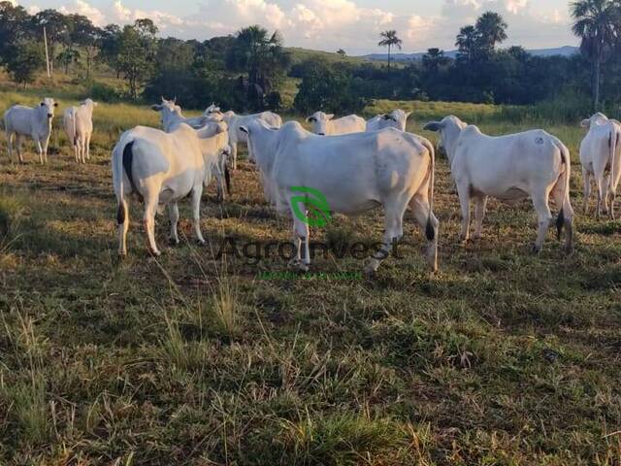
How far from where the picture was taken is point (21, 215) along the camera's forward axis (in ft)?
27.4

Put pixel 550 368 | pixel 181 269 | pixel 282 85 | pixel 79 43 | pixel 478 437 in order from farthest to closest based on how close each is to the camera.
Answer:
pixel 79 43 → pixel 282 85 → pixel 181 269 → pixel 550 368 → pixel 478 437

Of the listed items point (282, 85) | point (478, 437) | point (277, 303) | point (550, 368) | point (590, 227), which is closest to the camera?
point (478, 437)

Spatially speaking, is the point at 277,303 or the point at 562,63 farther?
the point at 562,63

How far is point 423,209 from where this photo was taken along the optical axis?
22.5 ft

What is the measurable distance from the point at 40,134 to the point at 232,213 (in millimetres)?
7682

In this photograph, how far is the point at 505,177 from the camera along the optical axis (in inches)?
297

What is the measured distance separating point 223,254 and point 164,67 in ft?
115

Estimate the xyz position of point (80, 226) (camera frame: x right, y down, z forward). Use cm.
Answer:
(-318, -9, 834)

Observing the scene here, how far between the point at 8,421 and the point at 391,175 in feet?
13.9

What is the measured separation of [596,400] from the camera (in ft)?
12.4

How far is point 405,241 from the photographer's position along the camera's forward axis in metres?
8.01

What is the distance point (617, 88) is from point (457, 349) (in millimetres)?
39880

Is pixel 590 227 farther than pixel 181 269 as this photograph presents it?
Yes

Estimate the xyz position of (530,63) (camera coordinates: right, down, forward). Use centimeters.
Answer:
(1773, -1366, 4875)

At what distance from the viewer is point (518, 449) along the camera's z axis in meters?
3.30

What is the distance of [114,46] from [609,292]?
45.0 metres

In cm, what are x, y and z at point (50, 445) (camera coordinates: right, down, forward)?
(-138, 113, 321)

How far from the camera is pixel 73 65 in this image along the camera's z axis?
58.4 m

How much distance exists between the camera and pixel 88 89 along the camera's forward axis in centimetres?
3672

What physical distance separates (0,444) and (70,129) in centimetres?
1337

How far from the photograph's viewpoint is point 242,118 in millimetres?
15602

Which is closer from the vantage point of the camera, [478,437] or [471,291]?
[478,437]
